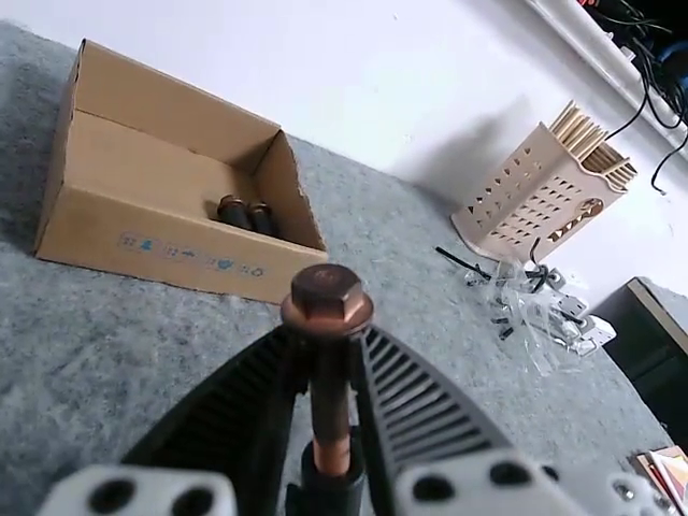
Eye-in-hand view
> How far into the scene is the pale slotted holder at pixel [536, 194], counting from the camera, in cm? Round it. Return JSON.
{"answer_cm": 62}
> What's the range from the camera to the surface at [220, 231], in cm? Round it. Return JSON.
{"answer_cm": 26}
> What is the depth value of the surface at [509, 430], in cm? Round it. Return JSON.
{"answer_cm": 38}
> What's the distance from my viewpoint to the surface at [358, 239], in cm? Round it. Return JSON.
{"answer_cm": 45}
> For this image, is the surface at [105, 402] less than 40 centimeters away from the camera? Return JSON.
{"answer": true}
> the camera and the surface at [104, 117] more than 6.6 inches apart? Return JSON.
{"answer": true}
